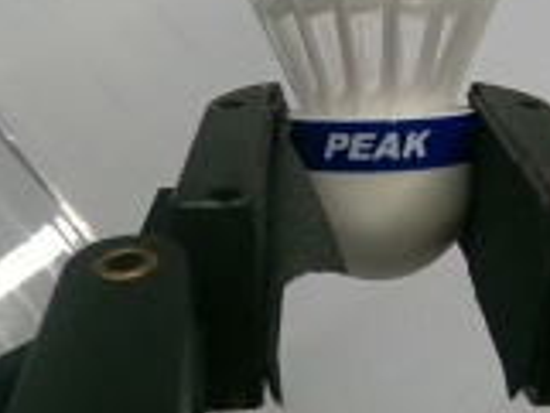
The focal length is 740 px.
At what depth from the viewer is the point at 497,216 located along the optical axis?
9.4cm

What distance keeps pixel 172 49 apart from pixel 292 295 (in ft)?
0.30

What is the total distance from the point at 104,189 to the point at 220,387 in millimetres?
153

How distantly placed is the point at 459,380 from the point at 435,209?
5.09 inches

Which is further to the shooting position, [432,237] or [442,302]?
[442,302]

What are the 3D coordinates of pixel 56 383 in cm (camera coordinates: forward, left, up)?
(6.2, 1.8, -1.5)

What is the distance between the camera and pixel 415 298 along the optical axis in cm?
22.3

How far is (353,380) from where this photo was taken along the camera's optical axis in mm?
213

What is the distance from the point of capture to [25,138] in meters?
0.24

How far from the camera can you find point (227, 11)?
25.6cm

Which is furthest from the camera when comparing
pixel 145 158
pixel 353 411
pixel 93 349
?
pixel 145 158

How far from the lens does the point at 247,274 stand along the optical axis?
0.08 metres

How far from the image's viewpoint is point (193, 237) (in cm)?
8.1

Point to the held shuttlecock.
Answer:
(387, 42)

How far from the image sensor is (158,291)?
0.07m

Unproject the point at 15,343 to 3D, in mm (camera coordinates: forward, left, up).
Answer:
(213, 72, -38)

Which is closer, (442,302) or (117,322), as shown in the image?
(117,322)

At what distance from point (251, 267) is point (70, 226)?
15.6 centimetres
